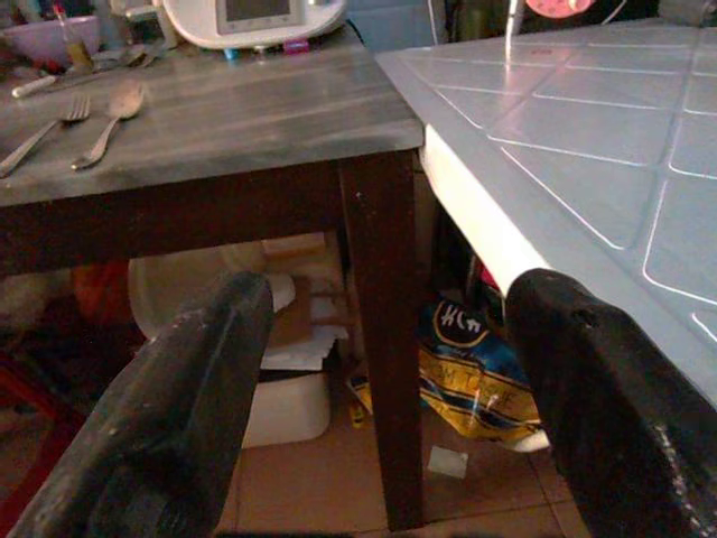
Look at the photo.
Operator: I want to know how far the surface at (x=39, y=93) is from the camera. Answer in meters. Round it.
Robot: 0.58 m.
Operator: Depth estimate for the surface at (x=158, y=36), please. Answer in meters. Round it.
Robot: 0.76 m.
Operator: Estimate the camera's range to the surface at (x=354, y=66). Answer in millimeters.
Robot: 544 mm.
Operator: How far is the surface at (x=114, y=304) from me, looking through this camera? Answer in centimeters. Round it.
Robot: 92 cm.
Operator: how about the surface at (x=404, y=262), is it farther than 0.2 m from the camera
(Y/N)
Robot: Y.
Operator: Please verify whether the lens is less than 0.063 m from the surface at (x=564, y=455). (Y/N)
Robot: N.
